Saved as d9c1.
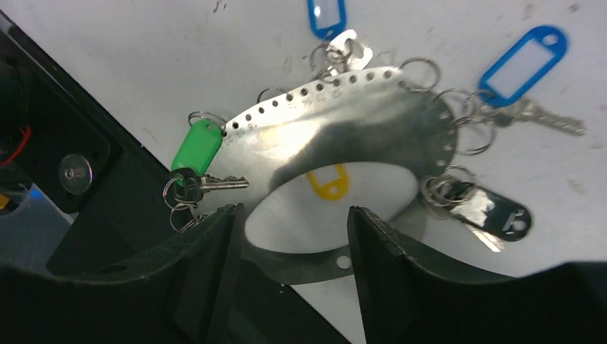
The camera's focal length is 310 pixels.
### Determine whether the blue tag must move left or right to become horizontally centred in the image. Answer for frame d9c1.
left

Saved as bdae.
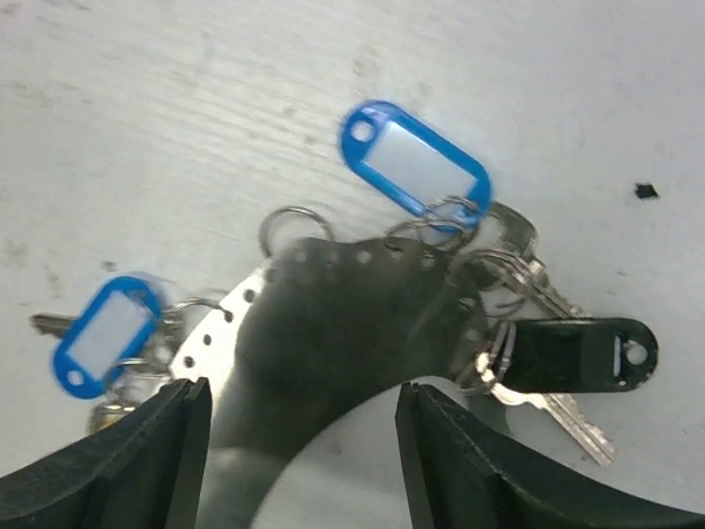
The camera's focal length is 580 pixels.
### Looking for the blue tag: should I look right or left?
left

